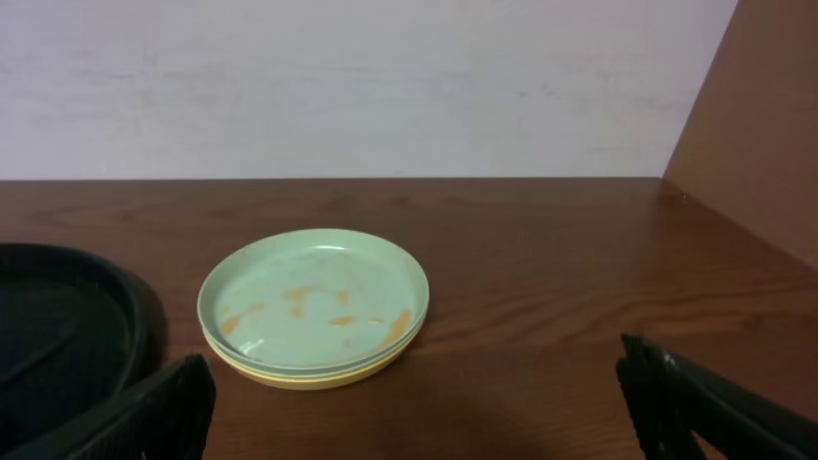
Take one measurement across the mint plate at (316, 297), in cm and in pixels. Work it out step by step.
Actual size ≈ 18.0 cm
Edges: (200, 313), (428, 290)
Size in pixels = √((428 - 200)² + (313 - 290)²) = 229 px
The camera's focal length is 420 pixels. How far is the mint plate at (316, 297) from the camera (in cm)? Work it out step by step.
Depth = focal length × actual size / size in pixels = 420 × 18.0 / 229 = 33.0 cm
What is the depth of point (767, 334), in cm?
37.1
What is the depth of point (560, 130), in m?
0.629
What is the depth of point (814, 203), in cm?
47.3
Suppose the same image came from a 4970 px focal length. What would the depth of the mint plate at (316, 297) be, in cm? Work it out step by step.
Depth = focal length × actual size / size in pixels = 4970 × 18.0 / 229 = 390.7 cm
